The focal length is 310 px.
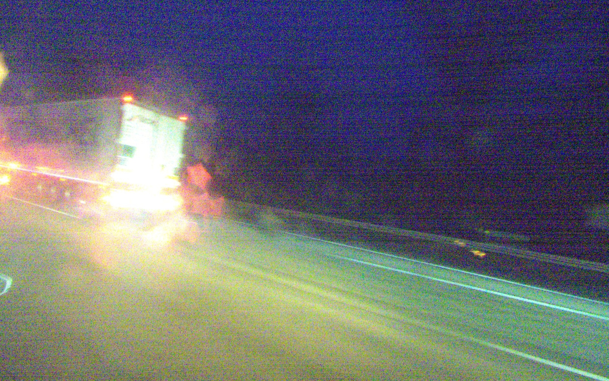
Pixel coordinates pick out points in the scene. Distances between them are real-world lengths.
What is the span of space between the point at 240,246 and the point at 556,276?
11.4 m

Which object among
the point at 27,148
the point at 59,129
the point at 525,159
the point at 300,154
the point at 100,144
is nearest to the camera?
the point at 100,144

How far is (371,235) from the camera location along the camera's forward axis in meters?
17.3

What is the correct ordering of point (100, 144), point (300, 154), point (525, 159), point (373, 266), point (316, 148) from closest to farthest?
point (373, 266) → point (100, 144) → point (525, 159) → point (300, 154) → point (316, 148)

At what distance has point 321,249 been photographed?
1020 centimetres

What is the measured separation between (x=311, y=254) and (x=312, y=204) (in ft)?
55.6

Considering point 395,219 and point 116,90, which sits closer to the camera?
point 116,90

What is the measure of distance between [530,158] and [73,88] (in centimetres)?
6476

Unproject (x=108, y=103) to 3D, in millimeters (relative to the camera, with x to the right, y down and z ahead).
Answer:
(-6919, -3202, 10956)

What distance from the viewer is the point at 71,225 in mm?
8378

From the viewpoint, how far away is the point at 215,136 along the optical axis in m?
12.4

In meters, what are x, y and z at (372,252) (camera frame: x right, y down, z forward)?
(2.41, 1.86, 11.34)

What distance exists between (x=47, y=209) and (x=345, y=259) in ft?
34.3

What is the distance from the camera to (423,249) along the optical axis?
1412 cm

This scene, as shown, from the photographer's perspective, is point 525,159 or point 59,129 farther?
point 525,159

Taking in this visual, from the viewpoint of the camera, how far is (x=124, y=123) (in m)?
10.3

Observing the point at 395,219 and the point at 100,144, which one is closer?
the point at 100,144

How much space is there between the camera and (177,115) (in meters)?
11.3

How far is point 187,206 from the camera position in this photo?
12.1 meters

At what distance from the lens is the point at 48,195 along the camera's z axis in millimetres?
12949

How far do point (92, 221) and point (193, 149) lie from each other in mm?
4208

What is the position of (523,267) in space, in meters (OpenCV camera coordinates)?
(8.36, 2.52, 12.00)

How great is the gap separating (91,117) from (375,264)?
36.9 feet
